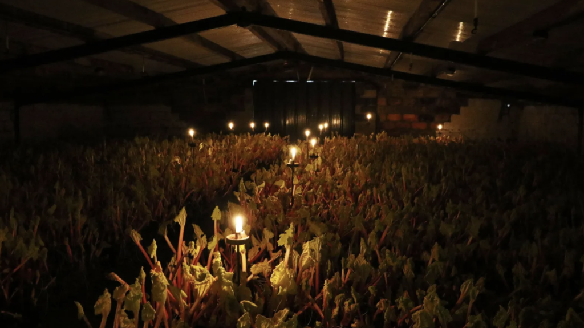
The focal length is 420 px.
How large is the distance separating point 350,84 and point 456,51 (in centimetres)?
661

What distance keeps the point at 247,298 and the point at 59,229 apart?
59.4 inches

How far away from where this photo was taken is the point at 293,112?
40.7 ft

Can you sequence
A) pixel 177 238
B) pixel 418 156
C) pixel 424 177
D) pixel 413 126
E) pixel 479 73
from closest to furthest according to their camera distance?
pixel 177 238 < pixel 424 177 < pixel 418 156 < pixel 479 73 < pixel 413 126

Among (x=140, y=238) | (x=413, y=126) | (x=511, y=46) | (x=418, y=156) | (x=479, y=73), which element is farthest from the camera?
(x=413, y=126)

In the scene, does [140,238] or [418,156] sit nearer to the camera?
[140,238]

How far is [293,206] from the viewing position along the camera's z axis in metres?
3.47

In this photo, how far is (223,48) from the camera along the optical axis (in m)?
8.67

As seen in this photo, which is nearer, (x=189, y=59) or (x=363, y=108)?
(x=189, y=59)

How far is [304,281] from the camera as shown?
2.02 metres

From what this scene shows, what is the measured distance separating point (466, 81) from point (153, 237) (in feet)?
27.2

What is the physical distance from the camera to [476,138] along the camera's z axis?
10.5m

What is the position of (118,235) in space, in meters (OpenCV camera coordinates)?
(-1.22, 0.50, 2.96)

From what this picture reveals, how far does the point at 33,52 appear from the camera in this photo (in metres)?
6.39

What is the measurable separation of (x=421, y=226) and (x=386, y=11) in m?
3.00

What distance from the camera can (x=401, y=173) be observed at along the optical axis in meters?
4.50

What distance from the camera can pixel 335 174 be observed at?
15.3 ft

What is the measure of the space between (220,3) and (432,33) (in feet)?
8.85

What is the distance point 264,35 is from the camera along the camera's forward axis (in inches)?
304

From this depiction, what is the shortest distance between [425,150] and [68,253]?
5.60 m

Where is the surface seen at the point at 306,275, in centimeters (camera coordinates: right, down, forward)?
(7, 56, 212)

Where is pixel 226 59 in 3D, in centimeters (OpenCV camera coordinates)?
(-157, -251, 1014)
